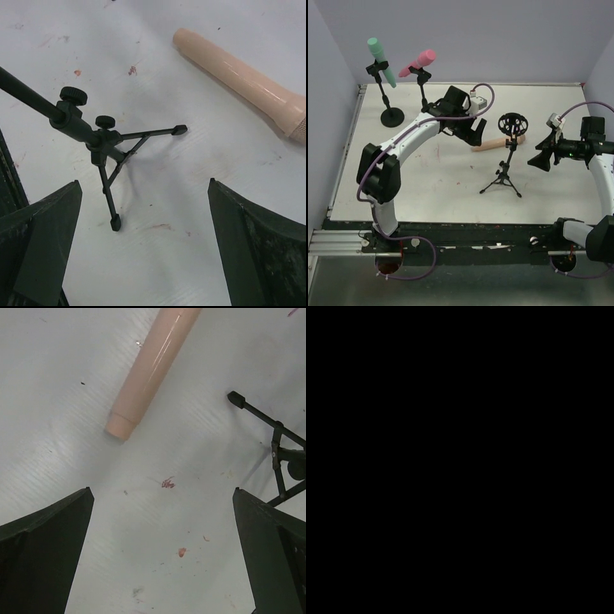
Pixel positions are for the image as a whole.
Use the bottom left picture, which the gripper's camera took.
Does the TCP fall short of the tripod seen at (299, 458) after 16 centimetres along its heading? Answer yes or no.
no

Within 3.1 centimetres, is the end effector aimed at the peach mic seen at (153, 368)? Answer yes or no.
yes

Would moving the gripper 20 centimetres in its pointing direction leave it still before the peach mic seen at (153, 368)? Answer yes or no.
no

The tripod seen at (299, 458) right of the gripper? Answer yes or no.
yes

